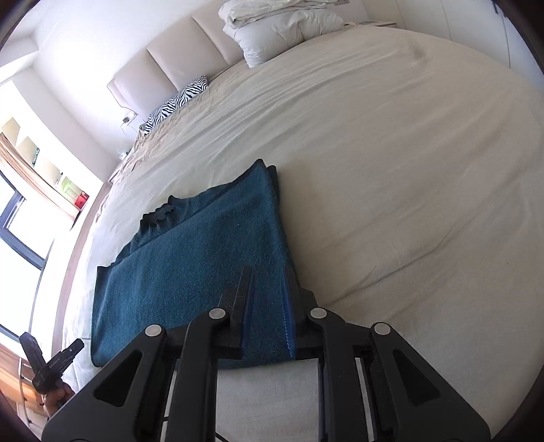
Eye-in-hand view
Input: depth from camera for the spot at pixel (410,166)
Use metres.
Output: Somewhere near 0.208 metres.
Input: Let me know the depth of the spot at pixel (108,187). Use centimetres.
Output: About 175.9 centimetres.
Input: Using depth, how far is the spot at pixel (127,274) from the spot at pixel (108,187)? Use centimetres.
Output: Approximately 206.0 centimetres.
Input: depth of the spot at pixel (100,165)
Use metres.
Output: Around 1.811 metres.
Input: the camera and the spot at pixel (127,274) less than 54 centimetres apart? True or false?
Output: true
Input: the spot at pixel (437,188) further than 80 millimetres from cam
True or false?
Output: true
